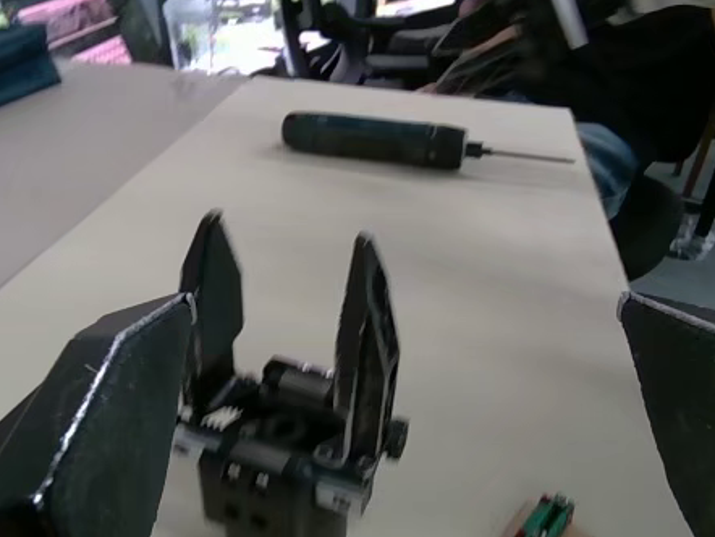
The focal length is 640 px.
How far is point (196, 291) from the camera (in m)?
0.191
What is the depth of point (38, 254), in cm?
41.5
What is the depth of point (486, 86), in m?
0.476
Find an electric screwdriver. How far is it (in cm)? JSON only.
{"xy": [426, 146], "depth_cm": 55.4}
